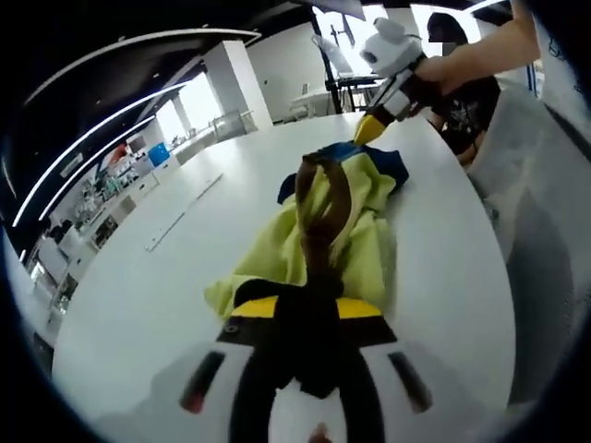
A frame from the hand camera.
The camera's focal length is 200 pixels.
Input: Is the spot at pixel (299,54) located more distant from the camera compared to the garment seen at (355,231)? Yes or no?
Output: Yes
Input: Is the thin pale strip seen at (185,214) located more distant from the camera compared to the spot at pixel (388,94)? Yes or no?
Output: Yes
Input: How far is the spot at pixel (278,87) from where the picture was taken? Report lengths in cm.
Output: 428.3 cm
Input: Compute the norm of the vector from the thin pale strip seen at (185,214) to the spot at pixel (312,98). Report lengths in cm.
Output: 214.8 cm
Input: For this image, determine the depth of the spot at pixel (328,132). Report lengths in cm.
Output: 53.9 cm
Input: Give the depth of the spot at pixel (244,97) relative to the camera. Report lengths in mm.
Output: 3641 mm
